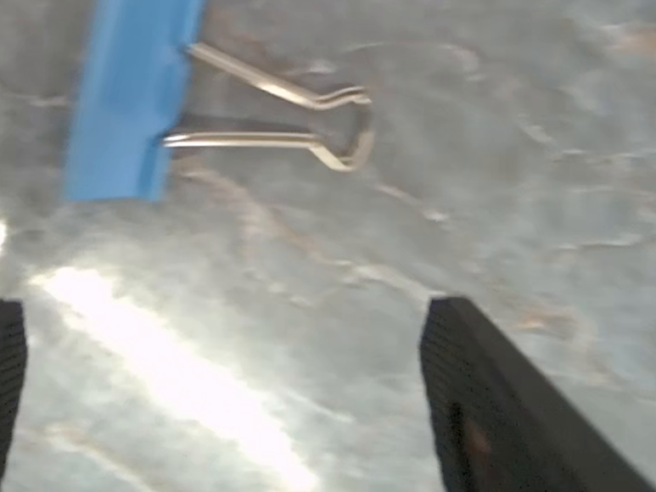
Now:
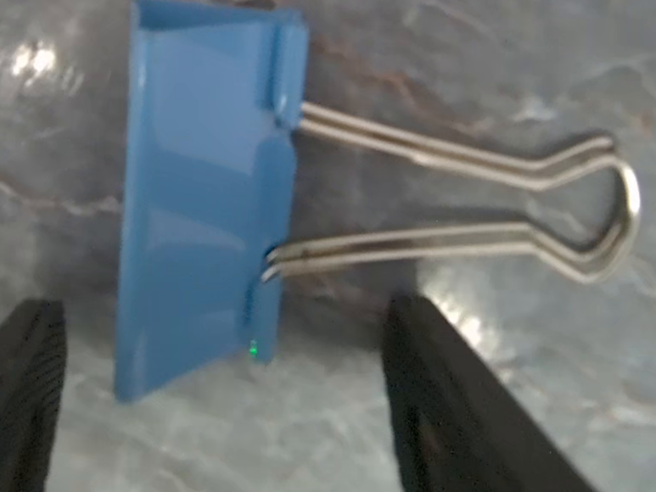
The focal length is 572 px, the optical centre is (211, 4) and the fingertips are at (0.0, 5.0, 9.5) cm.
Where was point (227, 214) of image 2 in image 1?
[141, 111]
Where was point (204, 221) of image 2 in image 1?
[126, 114]
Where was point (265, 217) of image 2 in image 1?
[163, 115]
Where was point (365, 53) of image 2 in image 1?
[233, 20]
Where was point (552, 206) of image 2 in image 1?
[327, 127]
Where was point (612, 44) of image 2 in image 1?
[360, 34]
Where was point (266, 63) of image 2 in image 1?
[177, 19]
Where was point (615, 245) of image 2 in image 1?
[360, 154]
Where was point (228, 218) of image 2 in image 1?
[141, 113]
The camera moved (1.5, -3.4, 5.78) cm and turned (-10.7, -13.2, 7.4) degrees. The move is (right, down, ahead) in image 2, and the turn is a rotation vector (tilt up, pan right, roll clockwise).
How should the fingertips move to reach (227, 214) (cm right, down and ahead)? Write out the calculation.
Match in image 1: (141, 111)
Lens distortion: small
Without the rotation = (141, 111) rotated by (10.7, 13.2, -7.4) degrees = (281, 2)
Shift in y = 2 - 214 = -212 px
Pixels from centre = 2 - 4 = -2 px
Depth = (focal length * move down - pixels from centre * move ahead) / shift = (572 * (-3.4) - (-2) * 5.78) / (-212) = (-1944.8 - (-11.56)) / (-212) = -1933.24 / (-212) = 9.1 cm
Right of the camera ≈ 0.3 cm
Down from the camera ≈ 3.1 cm
From the fingertips = (right, down, depth) - fingertips = (0.3, 3.1, 9.1) - (0.0, 5.0, 9.5) = (0.3, -1.9, -0.4) cm
Is that point where the fingertips would close? no
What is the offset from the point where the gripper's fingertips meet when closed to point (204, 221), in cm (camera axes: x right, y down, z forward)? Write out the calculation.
Match in image 1: (126, 114)
Lens distortion: small
Without the rotation = (126, 114) rotated by (10.7, 13.2, -7.4) degrees = (267, 7)
Shift in y = 7 - 221 = -214 px
Pixels from centre = 7 - 4 = 3 px
Depth = (focal length * move down - pixels from centre * move ahead) / shift = (572 * (-3.4) - 3 * 5.78) / (-214) = (-1944.8 - 17.34) / (-214) = -1962.14 / (-214) = 9.2 cm
Right of the camera ≈ -0.1 cm
Down from the camera ≈ 3.3 cm
From the fingertips = (right, down, depth) - fingertips = (-0.1, 3.3, 9.2) - (0.0, 5.0, 9.5) = (-0.1, -1.7, -0.3) cm
Is that point where the fingertips would close? maybe
